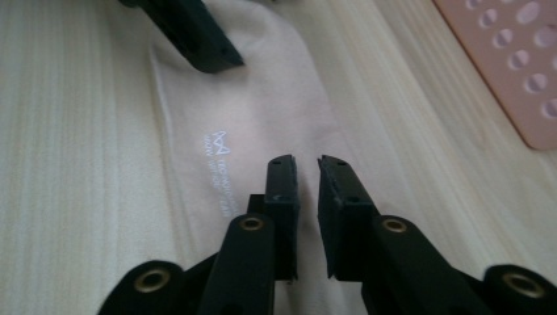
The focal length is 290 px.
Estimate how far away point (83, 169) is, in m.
0.12
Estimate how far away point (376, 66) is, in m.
0.17
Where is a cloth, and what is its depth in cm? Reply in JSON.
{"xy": [248, 114], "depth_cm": 14.1}
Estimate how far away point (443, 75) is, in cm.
16.7
